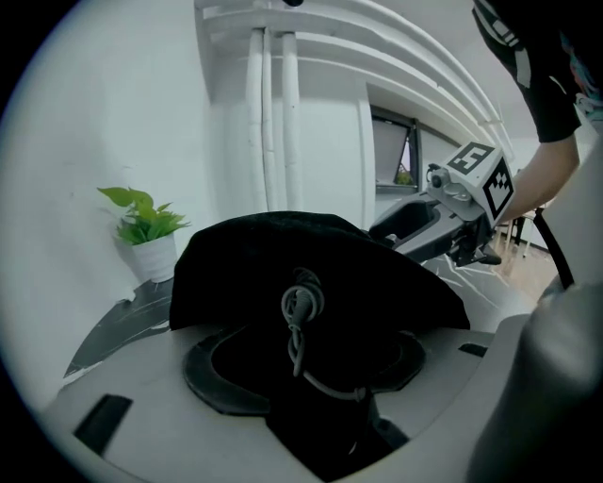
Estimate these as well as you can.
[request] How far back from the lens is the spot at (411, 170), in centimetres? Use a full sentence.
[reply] Along the camera's viewing axis, the spot at (411, 170) is 141.3 centimetres out.
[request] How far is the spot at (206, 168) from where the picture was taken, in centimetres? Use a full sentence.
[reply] The depth of the spot at (206, 168) is 65.7 centimetres.
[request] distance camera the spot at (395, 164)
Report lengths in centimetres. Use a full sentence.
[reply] Seen from the camera, the spot at (395, 164) lies at a depth of 147.1 centimetres.
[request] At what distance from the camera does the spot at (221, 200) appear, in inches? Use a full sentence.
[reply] From the lens, the spot at (221, 200) is about 30.9 inches away.
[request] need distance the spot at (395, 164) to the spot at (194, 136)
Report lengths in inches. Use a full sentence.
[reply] The spot at (395, 164) and the spot at (194, 136) sit about 77.7 inches from each other.
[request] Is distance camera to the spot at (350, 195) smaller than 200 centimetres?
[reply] yes
